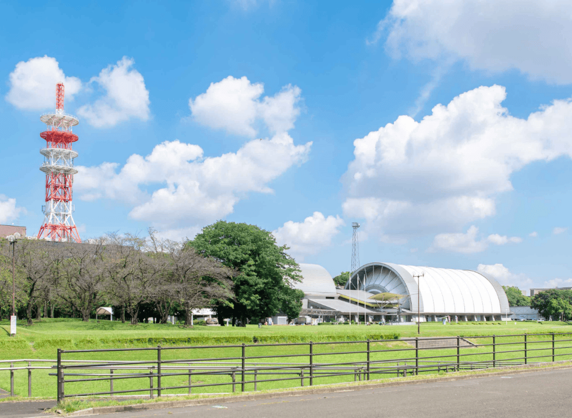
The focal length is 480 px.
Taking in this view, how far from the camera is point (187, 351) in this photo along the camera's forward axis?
1367 inches

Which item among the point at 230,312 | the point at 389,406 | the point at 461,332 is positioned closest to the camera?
the point at 389,406

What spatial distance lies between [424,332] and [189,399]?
1543 inches

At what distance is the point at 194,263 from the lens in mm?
49938

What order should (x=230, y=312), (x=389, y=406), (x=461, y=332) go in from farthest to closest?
1. (x=230, y=312)
2. (x=461, y=332)
3. (x=389, y=406)

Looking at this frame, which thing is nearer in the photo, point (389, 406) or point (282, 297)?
point (389, 406)

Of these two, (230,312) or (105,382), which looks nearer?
(105,382)

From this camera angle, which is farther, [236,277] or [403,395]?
[236,277]

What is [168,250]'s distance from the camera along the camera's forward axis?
54.8 metres

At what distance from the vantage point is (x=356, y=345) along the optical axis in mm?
40188

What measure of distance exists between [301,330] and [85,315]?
23.8m

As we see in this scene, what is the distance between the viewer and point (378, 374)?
23469 mm

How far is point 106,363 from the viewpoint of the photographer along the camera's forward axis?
41.8 feet

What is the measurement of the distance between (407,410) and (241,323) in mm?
51260

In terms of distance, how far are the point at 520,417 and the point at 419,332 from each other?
125 ft

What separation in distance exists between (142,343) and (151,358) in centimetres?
486

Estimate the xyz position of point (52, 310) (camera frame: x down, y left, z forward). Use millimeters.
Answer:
(13724, 31735, 65875)

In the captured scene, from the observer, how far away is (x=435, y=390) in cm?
1395

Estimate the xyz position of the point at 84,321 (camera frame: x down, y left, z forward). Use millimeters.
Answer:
(11872, 21272, 51125)

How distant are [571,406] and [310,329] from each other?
136 ft

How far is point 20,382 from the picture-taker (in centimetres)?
1995

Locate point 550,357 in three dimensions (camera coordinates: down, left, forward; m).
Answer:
(8.81, -15.69, 28.78)

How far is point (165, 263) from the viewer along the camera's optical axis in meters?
51.3
